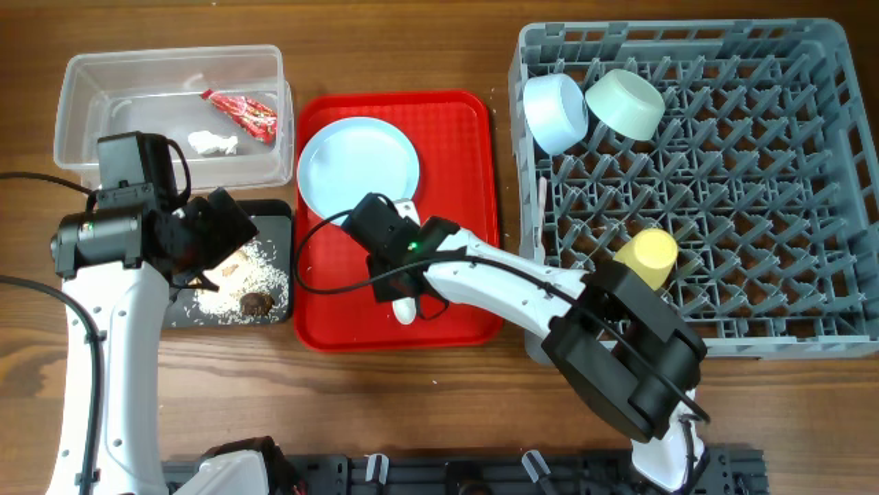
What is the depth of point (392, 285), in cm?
81.3
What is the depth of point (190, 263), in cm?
62.1
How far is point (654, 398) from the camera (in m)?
0.483
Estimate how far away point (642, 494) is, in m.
0.698
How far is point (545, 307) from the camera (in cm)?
50.1
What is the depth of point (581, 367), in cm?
46.5
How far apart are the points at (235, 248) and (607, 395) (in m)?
0.417
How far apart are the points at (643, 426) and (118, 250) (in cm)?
42.0
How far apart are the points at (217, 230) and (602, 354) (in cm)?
42.1
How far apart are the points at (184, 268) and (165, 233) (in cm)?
12.0
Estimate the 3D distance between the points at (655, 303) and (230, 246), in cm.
43.4
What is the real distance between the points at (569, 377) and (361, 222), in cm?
30.1
